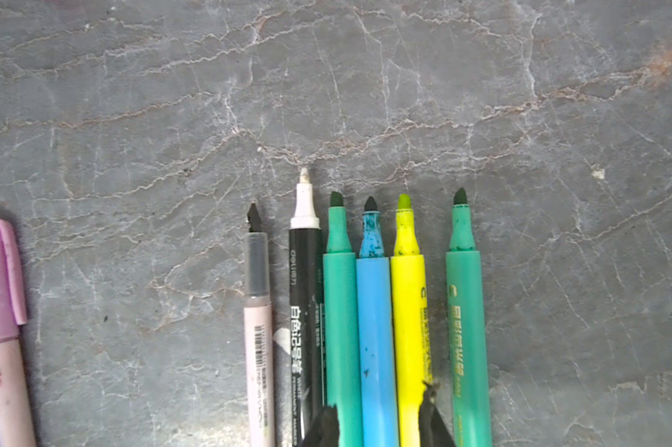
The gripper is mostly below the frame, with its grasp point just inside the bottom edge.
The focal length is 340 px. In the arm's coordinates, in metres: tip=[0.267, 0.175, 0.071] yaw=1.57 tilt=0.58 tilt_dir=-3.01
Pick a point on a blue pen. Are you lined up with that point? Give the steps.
Blue pen: pixel (374, 300)
Going straight down, the gripper lands at: (380, 375)
Gap right in the image ≈ -0.002 m
Gap up in the image ≈ 0.029 m
Image right, in the arm's axes = (cos(yaw), sin(yaw)) = (cos(1.57), sin(1.57)) = (0.001, 1.000)
Image up, in the arm's axes = (-sin(yaw), cos(yaw)) = (-1.000, 0.001)
Move = gap right * image right + gap up * image up = -0.002 * (0.001, 1.000) + 0.029 * (-1.000, 0.001) = (-0.029, -0.002) m
Goal = tip + move = (0.267, 0.175) + (-0.029, -0.002) = (0.238, 0.173) m
Length of the move = sqrt((-0.029)^2 + (-0.002)^2) = 0.029 m
Lined up (within 0.02 m)? 0.029 >= 0.02, so no
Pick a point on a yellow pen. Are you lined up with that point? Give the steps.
Yellow pen: pixel (407, 264)
Going straight down, the gripper lands at: (380, 375)
Gap right in the image ≈ 0.012 m
Gap up in the image ≈ 0.043 m
Image right, in the arm's axes = (cos(yaw), sin(yaw)) = (cos(1.57), sin(1.57)) = (0.001, 1.000)
Image up, in the arm's axes = (-sin(yaw), cos(yaw)) = (-1.000, 0.001)
Move = gap right * image right + gap up * image up = 0.012 * (0.001, 1.000) + 0.043 * (-1.000, 0.001) = (-0.043, 0.012) m
Goal = tip + move = (0.267, 0.175) + (-0.043, 0.012) = (0.224, 0.187) m
Length of the move = sqrt((-0.043)^2 + 0.012^2) = 0.045 m
Lined up (within 0.02 m)? 0.045 >= 0.02, so no
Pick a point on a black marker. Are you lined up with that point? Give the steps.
Black marker: pixel (308, 347)
Going straight down, the gripper lands at: (380, 375)
Gap right in the image ≈ -0.030 m
Gap up in the image ≈ 0.011 m
Image right, in the arm's axes = (cos(yaw), sin(yaw)) = (cos(1.57), sin(1.57)) = (0.001, 1.000)
Image up, in the arm's axes = (-sin(yaw), cos(yaw)) = (-1.000, 0.001)
Move = gap right * image right + gap up * image up = -0.030 * (0.001, 1.000) + 0.011 * (-1.000, 0.001) = (-0.011, -0.030) m
Goal = tip + move = (0.267, 0.175) + (-0.011, -0.030) = (0.256, 0.145) m
Length of the move = sqrt((-0.011)^2 + (-0.030)^2) = 0.032 m
Lined up (within 0.02 m)? 0.032 >= 0.02, so no
